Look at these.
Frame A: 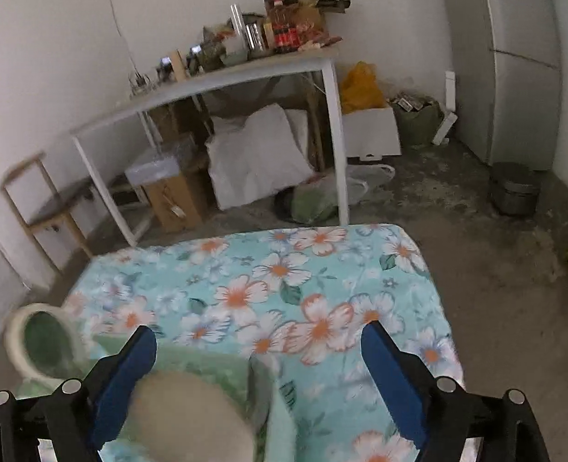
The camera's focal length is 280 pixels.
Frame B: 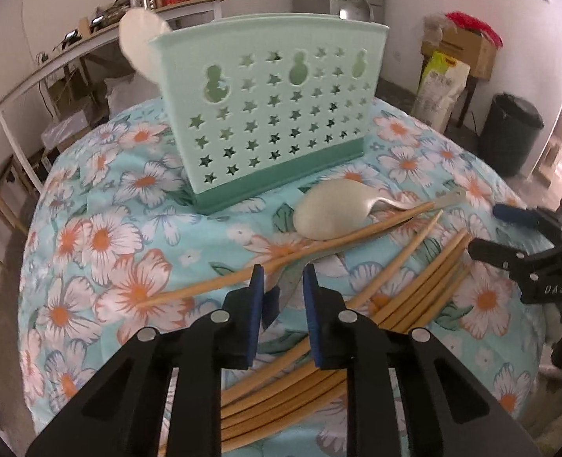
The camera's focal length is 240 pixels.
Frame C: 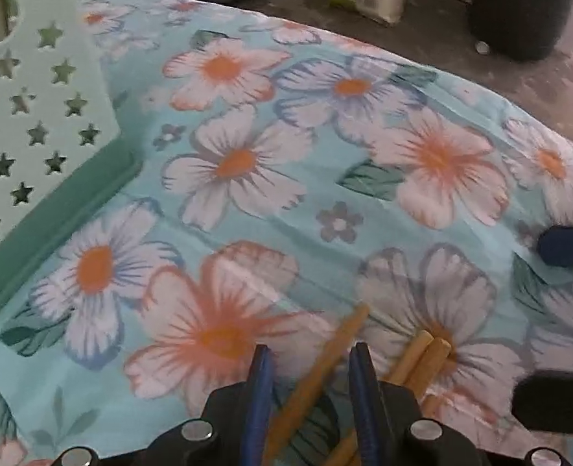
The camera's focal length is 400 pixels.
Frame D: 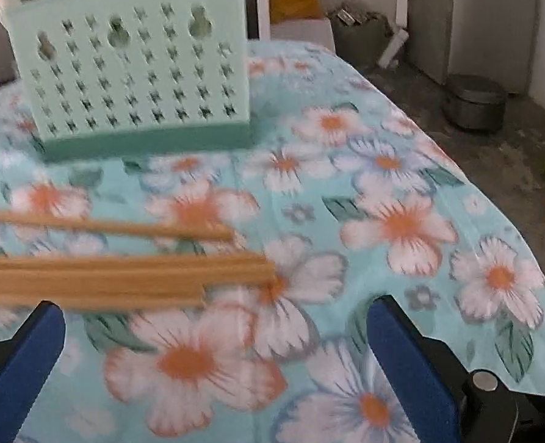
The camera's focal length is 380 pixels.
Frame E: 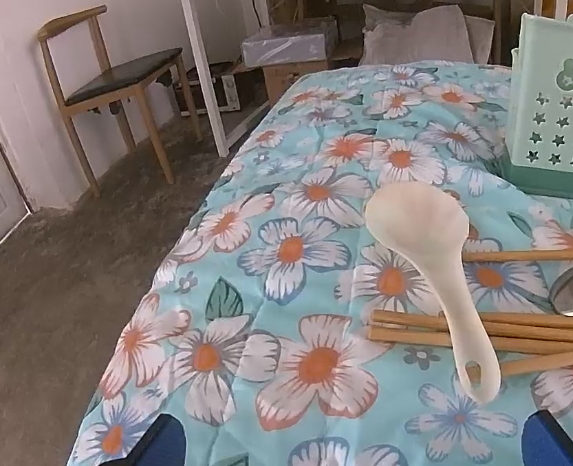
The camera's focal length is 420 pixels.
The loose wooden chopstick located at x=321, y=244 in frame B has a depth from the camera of 15.8 centimeters.
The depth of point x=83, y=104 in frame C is 13.7 centimeters.
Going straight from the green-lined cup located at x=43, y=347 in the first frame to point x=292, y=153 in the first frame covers 139.9 centimeters.
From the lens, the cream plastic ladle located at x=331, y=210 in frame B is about 16.5 centimeters away.
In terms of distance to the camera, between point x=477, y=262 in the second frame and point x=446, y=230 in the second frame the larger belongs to point x=446, y=230 in the second frame.
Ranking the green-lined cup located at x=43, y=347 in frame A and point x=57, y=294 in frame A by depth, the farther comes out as point x=57, y=294 in frame A.
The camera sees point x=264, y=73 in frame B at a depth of 13.0 centimeters.
